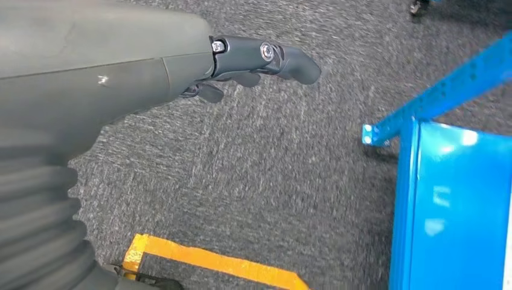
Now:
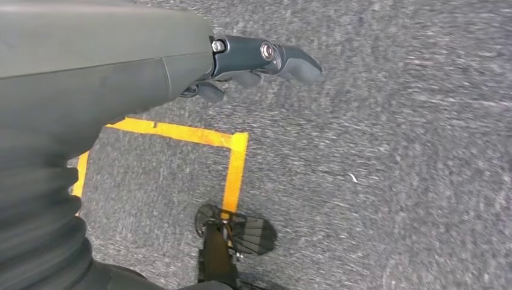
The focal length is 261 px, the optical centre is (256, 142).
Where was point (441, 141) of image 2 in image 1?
[318, 206]
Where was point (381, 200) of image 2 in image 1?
[270, 254]
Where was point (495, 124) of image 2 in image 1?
[354, 197]
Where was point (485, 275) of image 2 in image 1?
out of view
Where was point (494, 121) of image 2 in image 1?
[353, 195]
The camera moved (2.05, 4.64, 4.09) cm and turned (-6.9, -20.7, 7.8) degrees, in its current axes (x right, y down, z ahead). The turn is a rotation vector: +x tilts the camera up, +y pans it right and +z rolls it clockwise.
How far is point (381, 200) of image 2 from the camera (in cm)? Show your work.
In image 1: (270, 254)
Lens distortion: small
Without the rotation = (270, 254) rotated by (6.9, 20.7, -7.8) degrees = (382, 218)
Parallax in y = 218 - 200 = 18 px
Pixels from centre = 218 - 142 = 76 px
Depth = (focal length * move down - pixels from centre * move ahead) / parallax = (261 * 4.64 - 76 * 4.09) / 18 = (1211.04 - 310.84) / 18 = 900.2 / 18 = 50.0 cm
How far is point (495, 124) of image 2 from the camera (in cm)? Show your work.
In image 1: (354, 197)
Lens distortion: small
Without the rotation = (354, 197) rotated by (6.9, 20.7, -7.8) degrees = (488, 150)
Parallax in y = 150 - 124 = 26 px
Pixels from centre = 150 - 142 = 8 px
Depth = (focal length * move down - pixels from centre * move ahead) / parallax = (261 * 4.64 - 8 * 4.09) / 26 = (1211.04 - 32.72) / 26 = 1178.32 / 26 = 45.3 cm
